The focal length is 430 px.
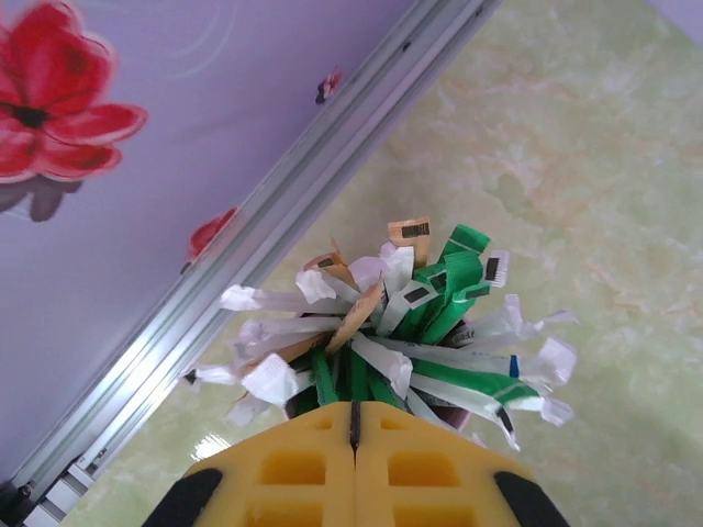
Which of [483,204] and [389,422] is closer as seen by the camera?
[389,422]

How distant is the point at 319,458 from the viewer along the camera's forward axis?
0.070 m

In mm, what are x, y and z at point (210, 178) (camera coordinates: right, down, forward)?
(-105, -63, 321)

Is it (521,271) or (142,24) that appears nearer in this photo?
(142,24)

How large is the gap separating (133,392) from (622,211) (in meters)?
0.473

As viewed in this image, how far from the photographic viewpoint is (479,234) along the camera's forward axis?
0.167m

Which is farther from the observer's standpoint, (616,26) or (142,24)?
(616,26)

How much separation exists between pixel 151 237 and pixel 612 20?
0.437 m

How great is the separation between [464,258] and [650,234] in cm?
31.8

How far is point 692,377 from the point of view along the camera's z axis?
38.0 cm

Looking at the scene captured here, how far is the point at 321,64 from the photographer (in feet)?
1.118

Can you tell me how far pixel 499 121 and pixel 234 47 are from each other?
0.817 ft

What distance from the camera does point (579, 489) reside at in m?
0.376

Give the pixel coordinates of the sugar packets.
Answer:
[412,313]

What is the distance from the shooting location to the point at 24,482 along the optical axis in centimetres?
40.0

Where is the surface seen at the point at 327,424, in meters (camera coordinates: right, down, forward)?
(-0.004, 0.030, 0.081)

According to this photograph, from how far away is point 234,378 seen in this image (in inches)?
6.46

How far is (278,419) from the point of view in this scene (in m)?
0.376
